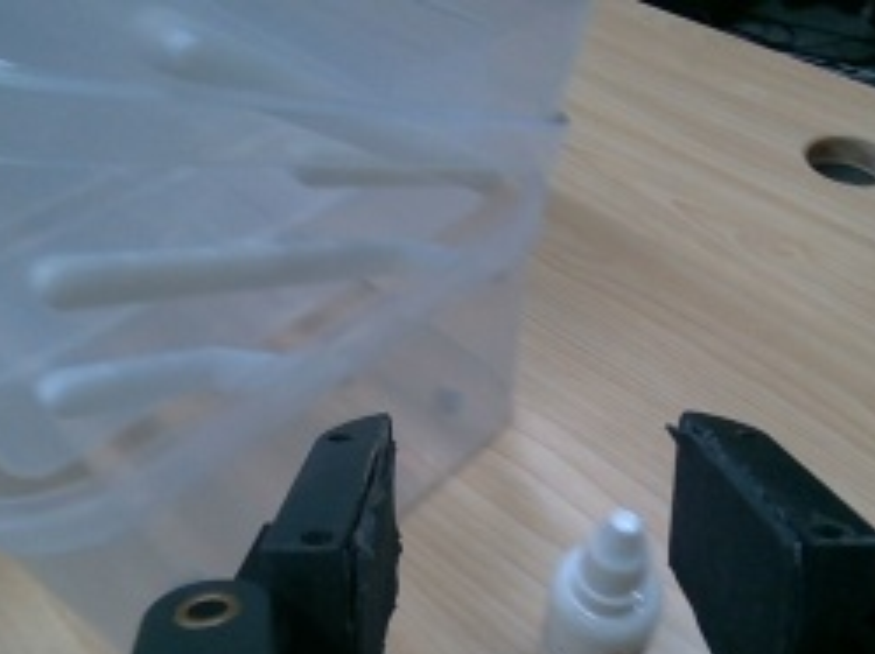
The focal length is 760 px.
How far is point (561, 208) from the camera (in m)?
0.390
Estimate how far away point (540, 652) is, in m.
0.232
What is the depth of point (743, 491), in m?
0.082
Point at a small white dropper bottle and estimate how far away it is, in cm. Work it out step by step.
Location: (600, 610)
Edges: (552, 597), (655, 615)
Span in pixels = sqrt((655 - 552)^2 + (615 - 597)^2) = 105 px
True span: about 2.7 cm
Depth = focal length * true span / span in pixels = 760 * 2.7 / 105 = 19.5 cm
